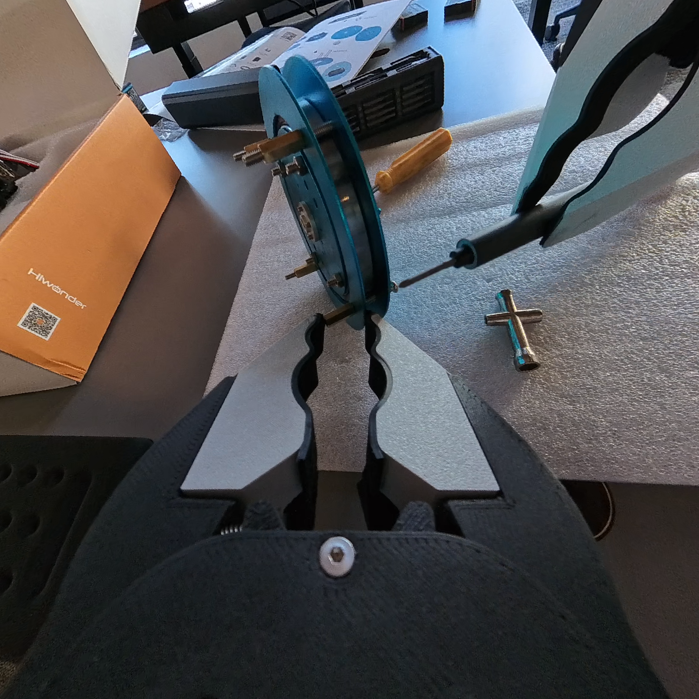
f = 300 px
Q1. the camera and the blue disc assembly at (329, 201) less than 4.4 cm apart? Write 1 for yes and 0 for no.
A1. 0

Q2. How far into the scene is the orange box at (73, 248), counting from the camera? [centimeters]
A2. Somewhere near 23.4 cm.

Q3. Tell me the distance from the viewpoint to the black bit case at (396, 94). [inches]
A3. About 10.8 in from the camera.

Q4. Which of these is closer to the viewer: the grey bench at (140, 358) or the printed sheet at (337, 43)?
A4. That would be the grey bench.

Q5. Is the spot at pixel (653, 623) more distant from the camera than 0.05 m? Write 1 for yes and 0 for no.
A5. 1

